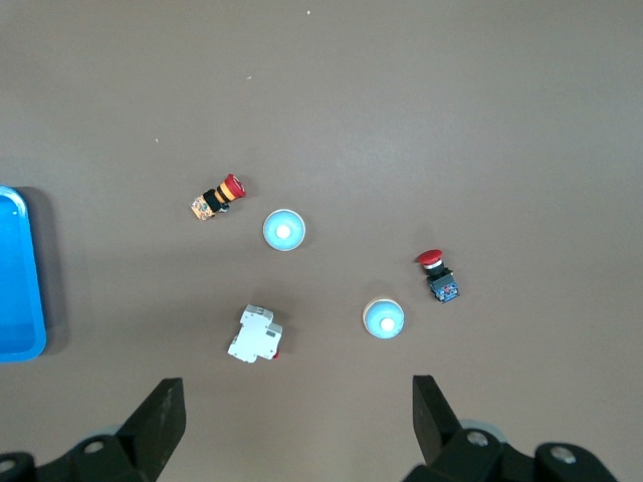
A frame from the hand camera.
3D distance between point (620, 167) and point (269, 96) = 55 cm.
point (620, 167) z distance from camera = 60 cm.
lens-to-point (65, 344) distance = 61 cm.
